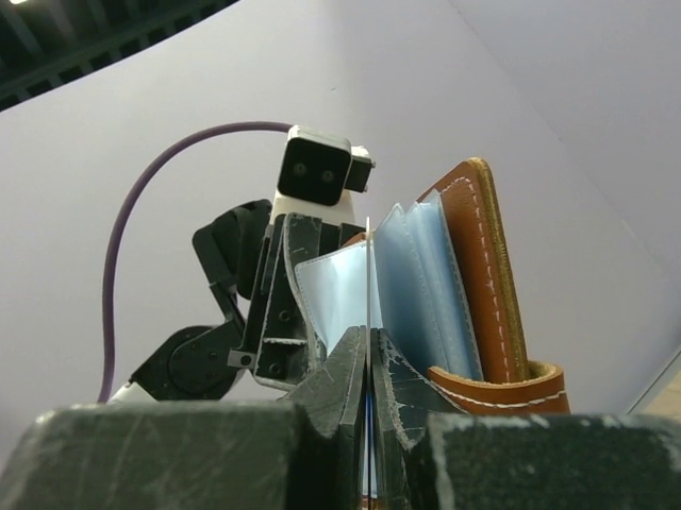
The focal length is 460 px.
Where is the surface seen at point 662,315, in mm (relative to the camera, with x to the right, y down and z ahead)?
(577, 108, 779)

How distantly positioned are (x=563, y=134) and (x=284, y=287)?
2.366 ft

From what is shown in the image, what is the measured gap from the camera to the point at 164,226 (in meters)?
0.68

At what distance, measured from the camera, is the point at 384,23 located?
0.80 meters

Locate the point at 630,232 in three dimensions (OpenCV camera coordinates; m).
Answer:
(0.528, -0.042, 0.799)

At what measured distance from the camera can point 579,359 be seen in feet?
2.42

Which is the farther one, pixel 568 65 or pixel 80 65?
pixel 80 65

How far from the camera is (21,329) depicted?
626 mm

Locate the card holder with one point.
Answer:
[485,266]

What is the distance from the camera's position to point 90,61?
2.17 meters

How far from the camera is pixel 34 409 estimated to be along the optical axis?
2.002 feet

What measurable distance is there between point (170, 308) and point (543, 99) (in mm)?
697

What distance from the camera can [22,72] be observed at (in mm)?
2129

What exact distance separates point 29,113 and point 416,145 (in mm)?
570

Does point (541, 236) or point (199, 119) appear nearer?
point (199, 119)

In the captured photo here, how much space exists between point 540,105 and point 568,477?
89.1 centimetres

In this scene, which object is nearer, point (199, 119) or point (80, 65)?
point (199, 119)

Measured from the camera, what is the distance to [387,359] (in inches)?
4.30
